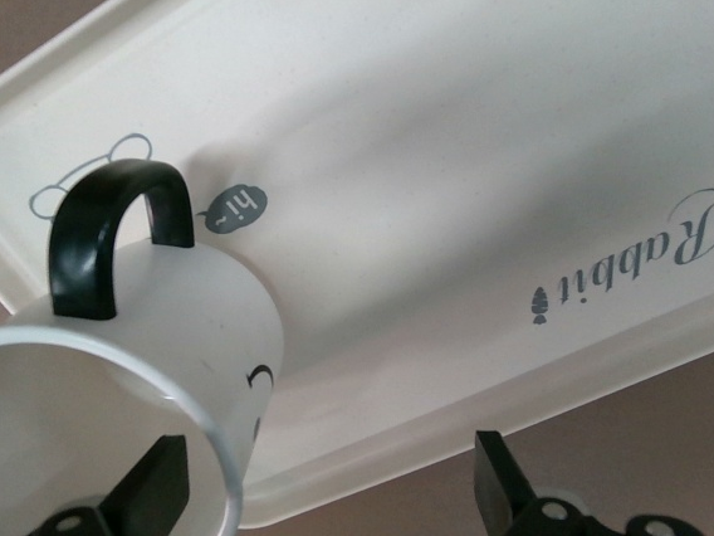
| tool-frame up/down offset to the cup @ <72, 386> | Up 12 millimetres |
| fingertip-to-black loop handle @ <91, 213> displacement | Left 61 millimetres, up 77 millimetres and back 32 millimetres |
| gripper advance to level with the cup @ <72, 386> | 19 millimetres |
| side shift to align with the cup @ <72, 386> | Left 100 millimetres |
